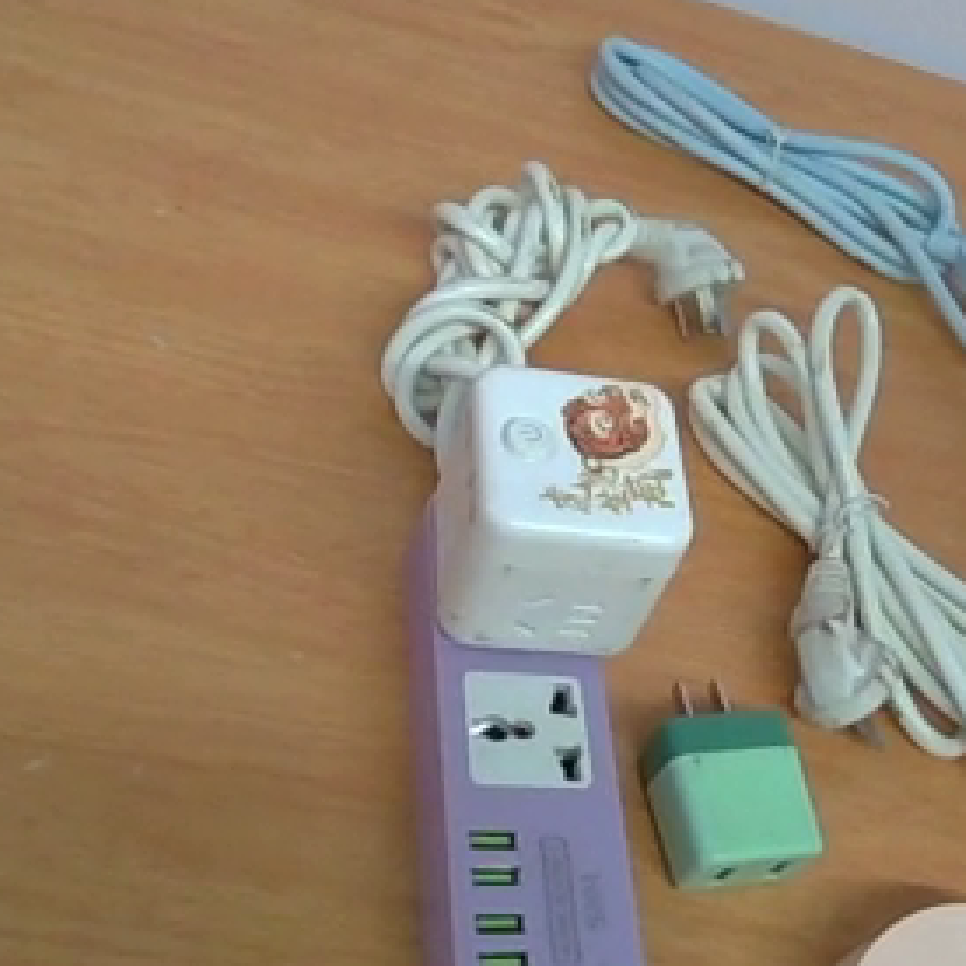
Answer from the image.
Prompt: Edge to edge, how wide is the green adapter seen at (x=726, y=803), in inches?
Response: about 1.8 in

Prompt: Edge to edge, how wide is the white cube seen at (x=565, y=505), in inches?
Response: about 2.6 in

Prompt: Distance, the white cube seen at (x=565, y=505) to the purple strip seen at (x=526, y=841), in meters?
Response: about 0.087 m

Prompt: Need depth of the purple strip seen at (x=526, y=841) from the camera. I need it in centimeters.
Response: about 35.2 cm

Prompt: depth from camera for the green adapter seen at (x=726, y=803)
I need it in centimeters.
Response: about 38.2 cm

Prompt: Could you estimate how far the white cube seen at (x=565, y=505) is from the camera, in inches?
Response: about 13.5 in

